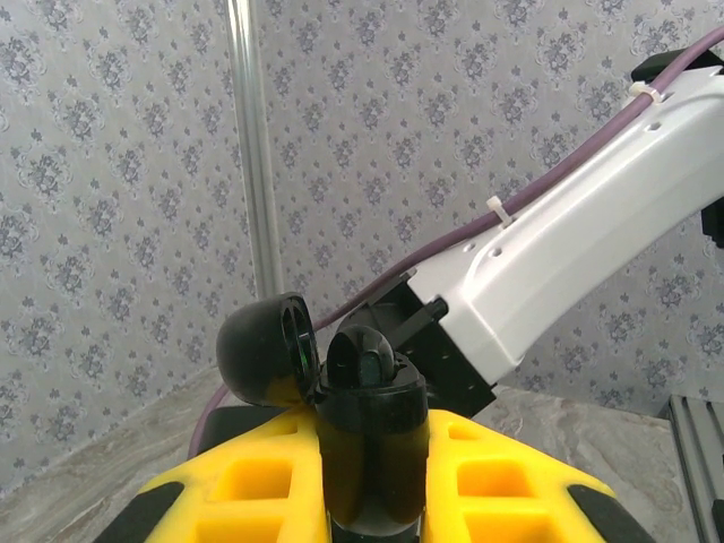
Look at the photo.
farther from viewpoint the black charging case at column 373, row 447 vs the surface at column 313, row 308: The surface at column 313, row 308
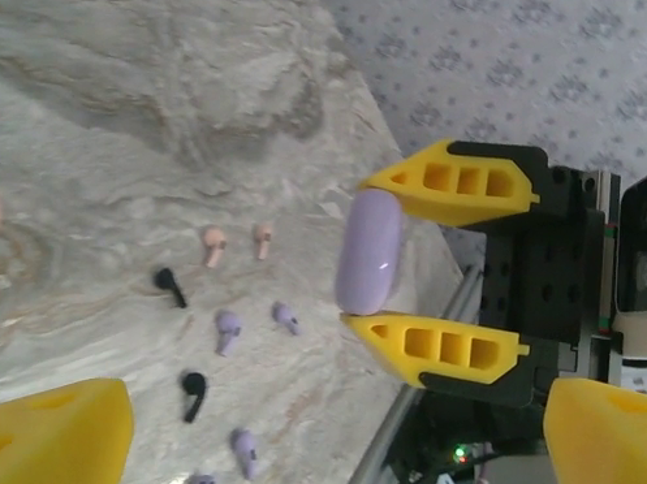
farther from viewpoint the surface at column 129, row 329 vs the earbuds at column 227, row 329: The earbuds at column 227, row 329
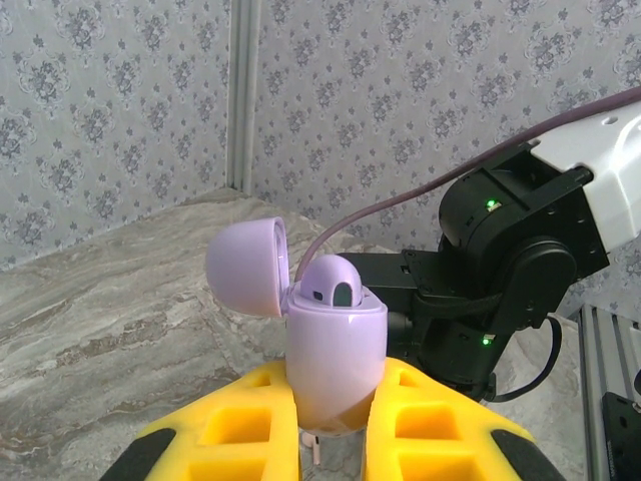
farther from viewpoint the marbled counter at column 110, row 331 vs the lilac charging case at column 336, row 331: The marbled counter
